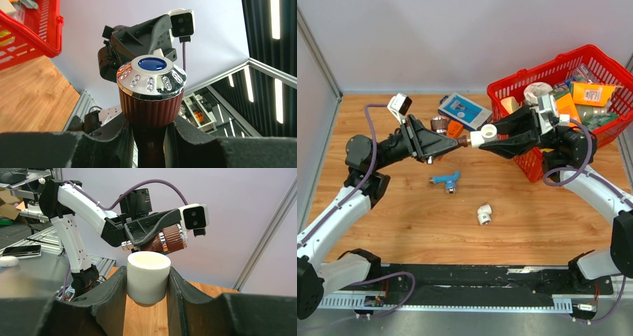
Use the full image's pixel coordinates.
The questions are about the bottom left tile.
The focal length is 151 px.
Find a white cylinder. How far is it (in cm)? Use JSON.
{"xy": [148, 275], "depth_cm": 10.5}
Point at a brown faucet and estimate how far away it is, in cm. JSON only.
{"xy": [164, 242], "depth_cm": 20.7}
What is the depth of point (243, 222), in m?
0.715
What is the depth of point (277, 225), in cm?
67.9
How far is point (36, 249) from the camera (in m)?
0.806
